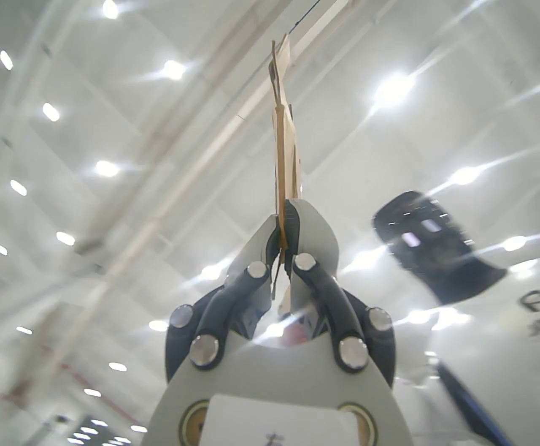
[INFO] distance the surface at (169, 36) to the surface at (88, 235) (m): 4.63
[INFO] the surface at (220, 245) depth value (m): 4.45
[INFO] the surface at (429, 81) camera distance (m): 3.25
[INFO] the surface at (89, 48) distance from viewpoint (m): 2.82
